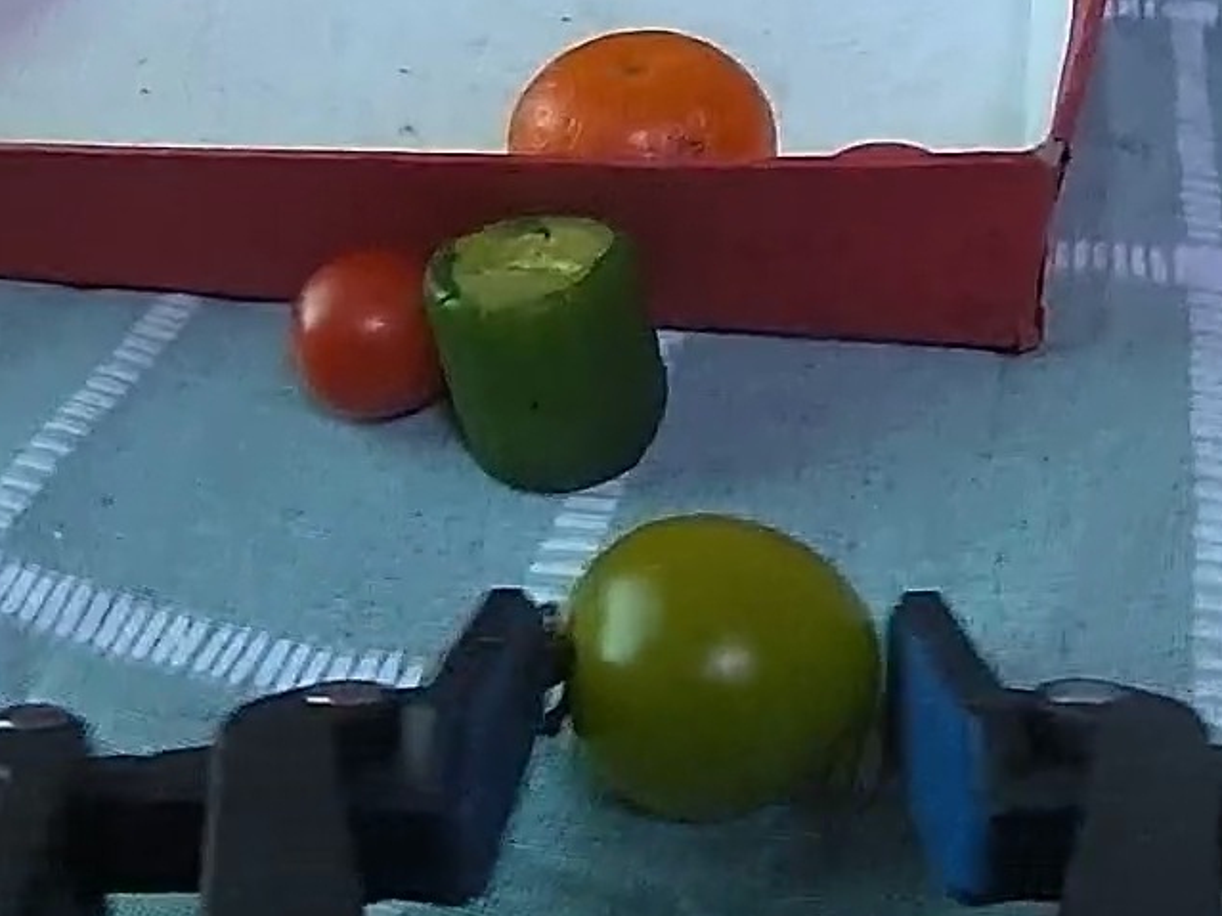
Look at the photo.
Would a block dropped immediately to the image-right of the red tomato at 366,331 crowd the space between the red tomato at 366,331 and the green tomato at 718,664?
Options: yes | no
yes
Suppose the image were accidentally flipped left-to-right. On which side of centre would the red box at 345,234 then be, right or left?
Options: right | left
right
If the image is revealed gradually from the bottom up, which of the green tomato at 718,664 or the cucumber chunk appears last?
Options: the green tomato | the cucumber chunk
the cucumber chunk
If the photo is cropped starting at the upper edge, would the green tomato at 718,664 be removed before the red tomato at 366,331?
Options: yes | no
no
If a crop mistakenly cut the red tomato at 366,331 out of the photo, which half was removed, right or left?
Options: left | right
left
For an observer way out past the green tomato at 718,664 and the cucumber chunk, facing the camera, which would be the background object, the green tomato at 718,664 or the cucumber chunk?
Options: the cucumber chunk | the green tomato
the green tomato
